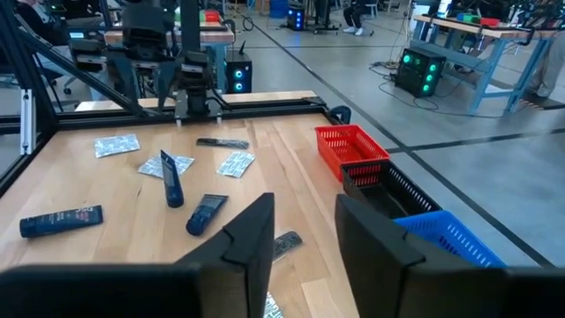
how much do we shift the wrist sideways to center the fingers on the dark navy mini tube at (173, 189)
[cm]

19.4 cm to the left

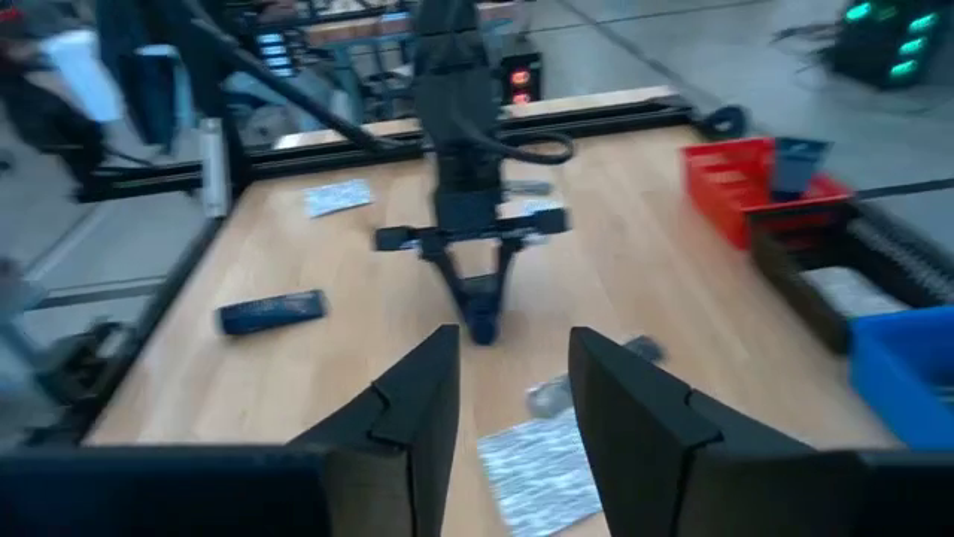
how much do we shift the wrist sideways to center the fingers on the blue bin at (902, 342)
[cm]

30.4 cm to the right

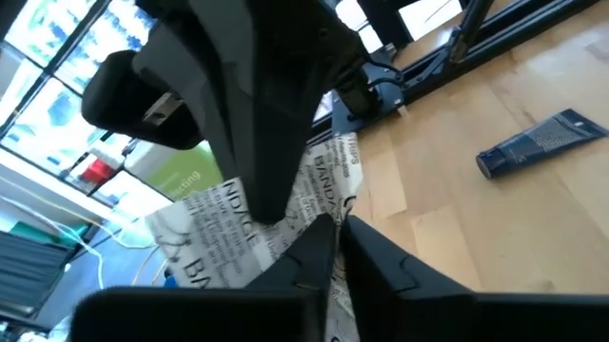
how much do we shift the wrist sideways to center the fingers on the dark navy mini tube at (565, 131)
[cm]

23.4 cm to the right

